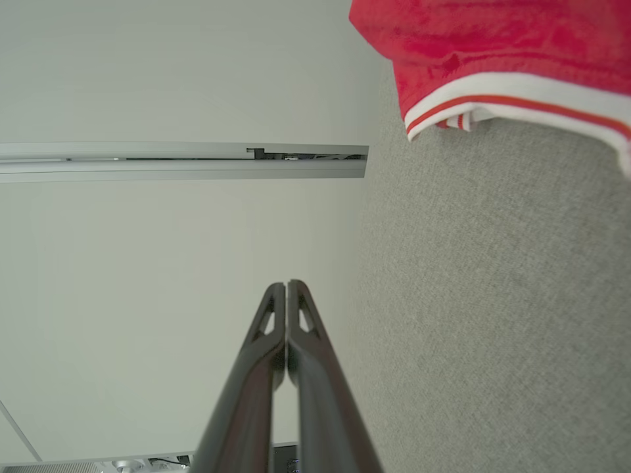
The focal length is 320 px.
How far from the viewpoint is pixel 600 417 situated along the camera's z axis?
13.4 cm

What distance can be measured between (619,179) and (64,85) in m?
0.54

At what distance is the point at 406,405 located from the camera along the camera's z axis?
297 mm

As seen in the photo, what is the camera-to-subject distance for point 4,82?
1.208ft

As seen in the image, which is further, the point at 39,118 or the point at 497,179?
the point at 39,118

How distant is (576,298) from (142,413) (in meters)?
0.72

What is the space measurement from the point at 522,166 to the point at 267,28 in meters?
0.39

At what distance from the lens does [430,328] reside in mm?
256

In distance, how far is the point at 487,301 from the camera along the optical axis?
0.20 meters

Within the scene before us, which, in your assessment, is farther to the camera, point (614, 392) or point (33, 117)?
point (33, 117)

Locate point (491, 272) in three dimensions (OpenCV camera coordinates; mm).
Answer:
(102, 21, 198)

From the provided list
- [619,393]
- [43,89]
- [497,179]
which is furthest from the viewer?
[43,89]

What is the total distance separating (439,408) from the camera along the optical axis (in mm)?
247

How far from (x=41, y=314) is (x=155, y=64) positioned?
17.04 inches

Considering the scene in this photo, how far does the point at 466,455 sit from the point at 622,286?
151 mm

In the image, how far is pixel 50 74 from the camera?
0.38 metres

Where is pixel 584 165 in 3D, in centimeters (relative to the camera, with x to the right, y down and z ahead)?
(11.3, -3.0, 14.3)

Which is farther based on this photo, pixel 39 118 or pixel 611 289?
pixel 39 118

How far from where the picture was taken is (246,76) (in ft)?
1.43

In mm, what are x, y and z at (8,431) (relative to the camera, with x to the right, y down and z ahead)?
(-615, 395, 564)

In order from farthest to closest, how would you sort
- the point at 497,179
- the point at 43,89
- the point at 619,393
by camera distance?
the point at 43,89 > the point at 497,179 > the point at 619,393

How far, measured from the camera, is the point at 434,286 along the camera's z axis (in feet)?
0.83

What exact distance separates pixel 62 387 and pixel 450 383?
66.2 cm
